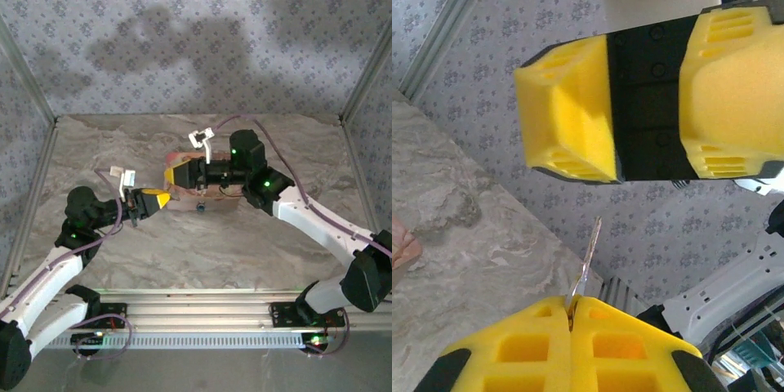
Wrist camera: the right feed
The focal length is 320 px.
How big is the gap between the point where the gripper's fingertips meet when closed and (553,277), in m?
0.56

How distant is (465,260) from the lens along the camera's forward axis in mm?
497

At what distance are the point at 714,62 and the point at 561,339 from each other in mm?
67

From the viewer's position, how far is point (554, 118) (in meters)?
0.08

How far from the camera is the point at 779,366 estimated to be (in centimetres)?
113.7

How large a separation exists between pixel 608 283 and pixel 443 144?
521 mm

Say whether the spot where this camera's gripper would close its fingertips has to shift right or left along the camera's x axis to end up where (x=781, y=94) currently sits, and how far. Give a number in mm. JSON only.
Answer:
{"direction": "right", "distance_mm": 50}

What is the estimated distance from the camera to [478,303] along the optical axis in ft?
1.48

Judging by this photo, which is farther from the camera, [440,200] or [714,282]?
[440,200]

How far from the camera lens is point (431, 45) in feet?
2.52

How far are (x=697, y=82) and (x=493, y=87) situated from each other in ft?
2.65

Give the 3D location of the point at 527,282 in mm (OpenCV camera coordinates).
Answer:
(-108, 153, 563)

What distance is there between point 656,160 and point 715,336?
763 mm

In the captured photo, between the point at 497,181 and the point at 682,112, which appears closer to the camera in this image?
the point at 682,112

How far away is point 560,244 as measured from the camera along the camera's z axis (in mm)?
753

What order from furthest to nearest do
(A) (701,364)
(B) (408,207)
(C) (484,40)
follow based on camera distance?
1. (C) (484,40)
2. (B) (408,207)
3. (A) (701,364)

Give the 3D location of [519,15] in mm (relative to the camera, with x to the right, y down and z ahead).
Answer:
(-163, -427, 742)

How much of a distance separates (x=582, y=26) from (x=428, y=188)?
49.0 centimetres

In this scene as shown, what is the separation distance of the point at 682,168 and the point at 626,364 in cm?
10.4

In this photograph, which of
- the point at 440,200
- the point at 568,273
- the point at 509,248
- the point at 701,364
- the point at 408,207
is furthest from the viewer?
the point at 568,273

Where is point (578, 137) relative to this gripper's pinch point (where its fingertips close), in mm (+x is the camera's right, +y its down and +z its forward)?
(2, -52, 1)

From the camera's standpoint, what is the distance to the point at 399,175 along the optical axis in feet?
1.76

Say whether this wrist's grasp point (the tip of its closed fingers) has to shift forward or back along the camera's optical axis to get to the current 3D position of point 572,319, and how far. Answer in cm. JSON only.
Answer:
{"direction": "back", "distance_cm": 1.7}

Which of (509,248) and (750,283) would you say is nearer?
(750,283)

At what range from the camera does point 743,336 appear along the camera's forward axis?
0.76 meters

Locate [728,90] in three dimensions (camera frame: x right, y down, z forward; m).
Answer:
(0.030, -0.023, 0.071)

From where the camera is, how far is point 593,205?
2.649 ft
